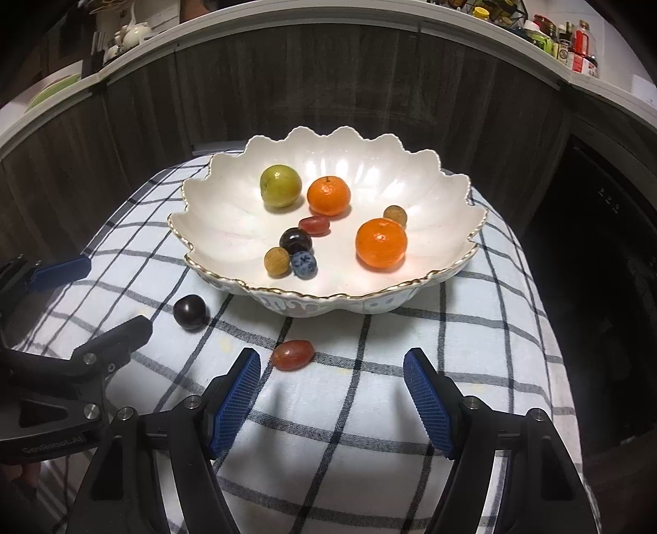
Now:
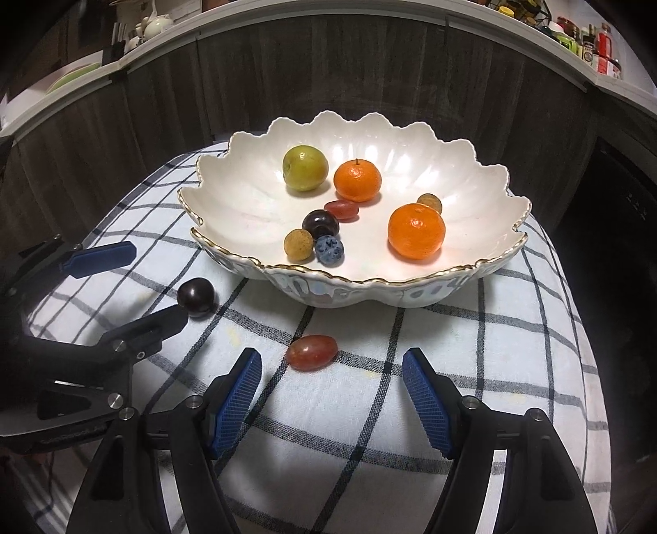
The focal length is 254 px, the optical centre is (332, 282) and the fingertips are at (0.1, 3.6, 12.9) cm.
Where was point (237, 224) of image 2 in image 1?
[221, 242]
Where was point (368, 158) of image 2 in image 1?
[338, 173]
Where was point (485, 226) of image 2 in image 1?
[446, 234]
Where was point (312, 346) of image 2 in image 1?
[292, 349]
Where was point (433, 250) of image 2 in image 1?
[397, 260]
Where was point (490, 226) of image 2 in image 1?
[450, 234]
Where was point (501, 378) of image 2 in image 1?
[461, 370]
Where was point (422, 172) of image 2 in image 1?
[389, 183]
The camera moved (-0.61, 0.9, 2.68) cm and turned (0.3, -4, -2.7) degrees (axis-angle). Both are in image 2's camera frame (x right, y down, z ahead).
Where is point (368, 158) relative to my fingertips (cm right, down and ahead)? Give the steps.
In image 1: (338, 173)
Lens distortion: too large to triangulate
Depth by eye ≈ 28.3 cm
Right of the camera ≈ 4.4 cm
Down from the camera ≈ -15.3 cm
Offset = (right, down, depth) - fingertips = (4.4, -15.3, 28.3) - (0.1, 3.6, 12.9) = (4.3, -18.9, 15.4) cm
Between the fingers? no
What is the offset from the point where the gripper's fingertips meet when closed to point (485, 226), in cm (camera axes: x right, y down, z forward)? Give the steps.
In image 1: (446, 234)
Lens distortion: too large to triangulate
Depth by eye ≈ 18.4 cm
Right of the camera ≈ 13.0 cm
Down from the camera ≈ -4.8 cm
Offset = (right, down, depth) - fingertips = (13.0, -4.8, 18.4) - (0.1, 3.6, 12.9) = (12.9, -8.4, 5.5) cm
Between the fingers? no
